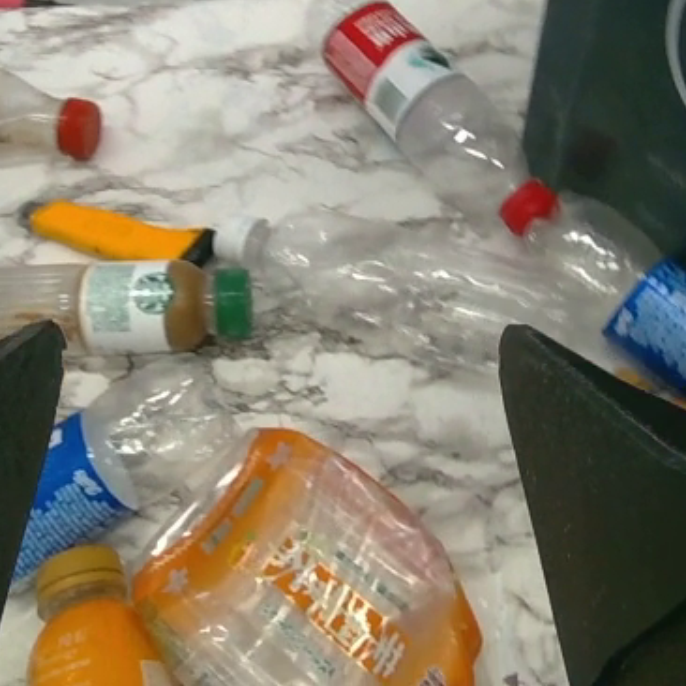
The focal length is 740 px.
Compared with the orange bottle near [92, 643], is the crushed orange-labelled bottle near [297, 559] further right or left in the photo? Right.
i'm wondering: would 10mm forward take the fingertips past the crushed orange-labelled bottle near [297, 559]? No.
